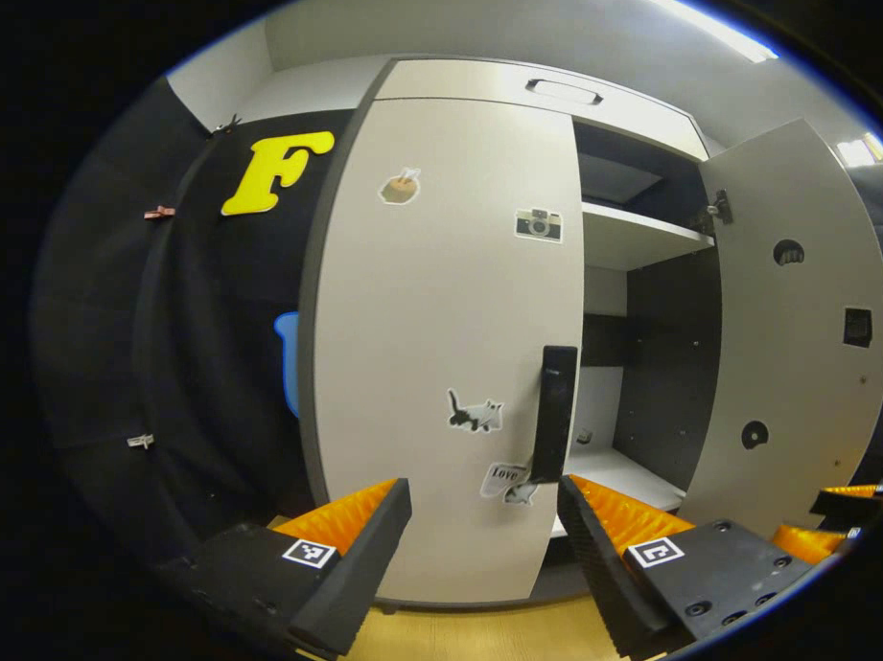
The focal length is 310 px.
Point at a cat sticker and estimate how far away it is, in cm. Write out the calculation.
Location: (476, 418)
Opposite edges: (450, 408), (501, 421)
Apparent size = sqrt((501 - 450)^2 + (421 - 408)^2) = 53 px
True size ≈ 5.1 cm
Distance = focal length * true size / apparent size = 310 * 5.1 / 53 = 29.8 cm
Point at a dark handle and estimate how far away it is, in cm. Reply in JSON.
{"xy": [556, 389], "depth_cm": 25.2}
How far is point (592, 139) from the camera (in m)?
0.338
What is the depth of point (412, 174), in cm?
26.5
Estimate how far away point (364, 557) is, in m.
0.075
